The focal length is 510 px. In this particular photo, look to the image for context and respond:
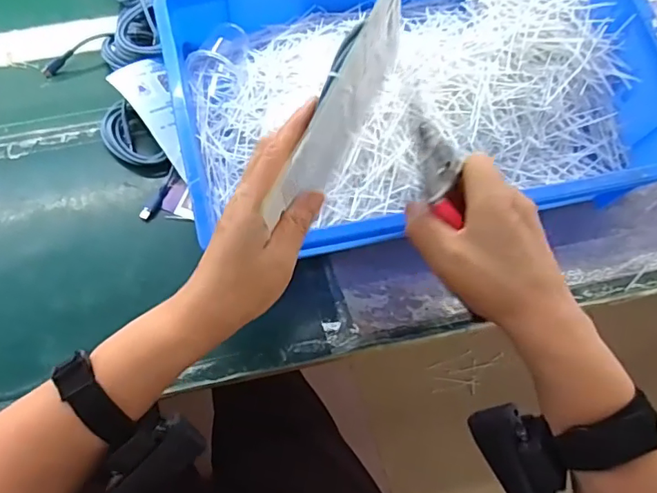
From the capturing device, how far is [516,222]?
328 millimetres

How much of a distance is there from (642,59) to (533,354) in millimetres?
348

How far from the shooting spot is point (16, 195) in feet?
1.570

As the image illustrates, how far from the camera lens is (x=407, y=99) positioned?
0.482 meters

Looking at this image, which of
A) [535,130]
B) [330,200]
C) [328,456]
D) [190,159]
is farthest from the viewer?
[328,456]

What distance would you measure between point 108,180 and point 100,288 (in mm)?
121

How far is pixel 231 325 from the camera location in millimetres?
303

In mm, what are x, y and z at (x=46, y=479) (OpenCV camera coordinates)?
(-176, 146, 289)

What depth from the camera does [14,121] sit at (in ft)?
1.703

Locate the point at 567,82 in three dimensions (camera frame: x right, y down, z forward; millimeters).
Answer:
(217, -150, 531)

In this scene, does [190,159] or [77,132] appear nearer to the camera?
[190,159]

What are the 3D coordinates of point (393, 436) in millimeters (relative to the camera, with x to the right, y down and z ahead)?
(136, 425, 1143)

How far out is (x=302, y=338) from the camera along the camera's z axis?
0.448m

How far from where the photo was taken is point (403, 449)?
3.686 ft

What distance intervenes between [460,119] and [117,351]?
1.161ft

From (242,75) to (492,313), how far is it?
0.355 metres

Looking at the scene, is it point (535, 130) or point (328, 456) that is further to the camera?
point (328, 456)

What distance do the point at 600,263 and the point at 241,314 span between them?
1.189 feet

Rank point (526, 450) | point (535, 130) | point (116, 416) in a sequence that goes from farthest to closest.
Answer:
point (535, 130), point (526, 450), point (116, 416)

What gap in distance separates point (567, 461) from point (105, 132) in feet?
1.582

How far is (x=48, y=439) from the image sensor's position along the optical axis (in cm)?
29.3

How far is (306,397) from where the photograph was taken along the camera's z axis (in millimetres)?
629

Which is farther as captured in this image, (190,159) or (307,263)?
(307,263)
